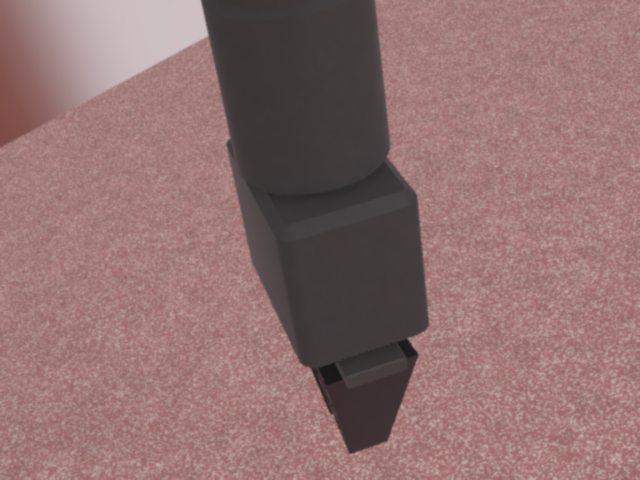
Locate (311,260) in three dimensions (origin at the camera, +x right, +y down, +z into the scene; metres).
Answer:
(-0.003, 0.007, 0.317)

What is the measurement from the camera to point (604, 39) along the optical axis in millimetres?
3272

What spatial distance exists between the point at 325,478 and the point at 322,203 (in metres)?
1.621

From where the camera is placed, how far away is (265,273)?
1.196ft

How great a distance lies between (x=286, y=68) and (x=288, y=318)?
0.090 meters

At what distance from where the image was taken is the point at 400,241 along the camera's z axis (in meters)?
0.324

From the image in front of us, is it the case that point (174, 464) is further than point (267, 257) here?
Yes

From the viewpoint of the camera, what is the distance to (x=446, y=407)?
1.949m

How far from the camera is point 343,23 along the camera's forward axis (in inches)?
11.46

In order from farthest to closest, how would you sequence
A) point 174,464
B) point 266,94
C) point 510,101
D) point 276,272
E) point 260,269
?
point 510,101 > point 174,464 > point 260,269 > point 276,272 > point 266,94

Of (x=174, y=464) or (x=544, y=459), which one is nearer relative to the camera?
(x=544, y=459)

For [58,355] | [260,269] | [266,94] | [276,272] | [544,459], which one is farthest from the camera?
[58,355]

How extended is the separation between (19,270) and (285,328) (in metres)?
2.799

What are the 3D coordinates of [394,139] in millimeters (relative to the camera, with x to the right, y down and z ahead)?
(229, -309, 3063)

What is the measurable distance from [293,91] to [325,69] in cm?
1.2

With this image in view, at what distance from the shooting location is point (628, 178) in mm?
2489

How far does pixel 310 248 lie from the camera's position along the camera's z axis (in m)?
0.314

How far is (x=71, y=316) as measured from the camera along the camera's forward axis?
8.779ft

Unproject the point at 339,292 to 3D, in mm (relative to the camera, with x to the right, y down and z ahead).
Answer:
(6, 17, 327)

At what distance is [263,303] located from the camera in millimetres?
2463

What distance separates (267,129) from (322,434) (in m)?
1.727

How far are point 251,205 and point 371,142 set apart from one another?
5.2 centimetres
